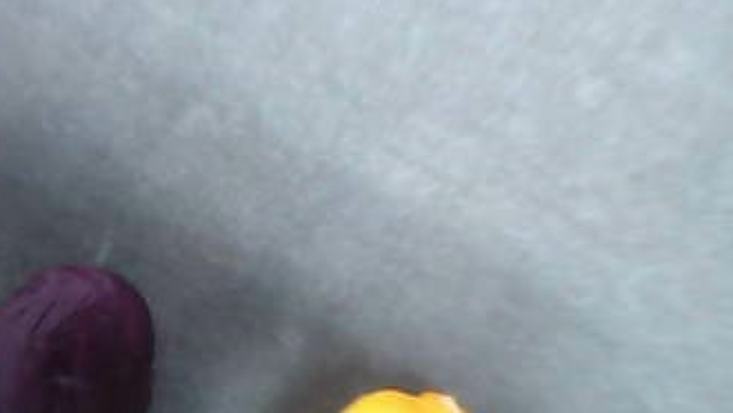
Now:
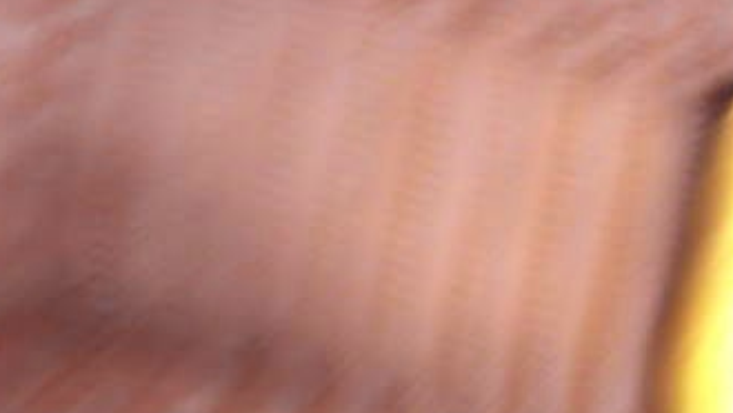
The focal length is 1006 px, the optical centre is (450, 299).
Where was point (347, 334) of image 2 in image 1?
out of view
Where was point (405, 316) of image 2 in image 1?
out of view
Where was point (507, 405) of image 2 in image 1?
out of view
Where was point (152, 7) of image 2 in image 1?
out of view
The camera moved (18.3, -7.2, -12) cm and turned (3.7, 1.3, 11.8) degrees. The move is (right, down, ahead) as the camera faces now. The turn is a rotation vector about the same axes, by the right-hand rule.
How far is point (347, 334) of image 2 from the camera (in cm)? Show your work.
Same point in image 1: out of view, so can't triangulate
Estimated depth ≈ 35.0 cm
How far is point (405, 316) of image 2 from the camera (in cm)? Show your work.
Same point in image 1: out of view, so can't triangulate
Estimated depth ≈ 35.0 cm
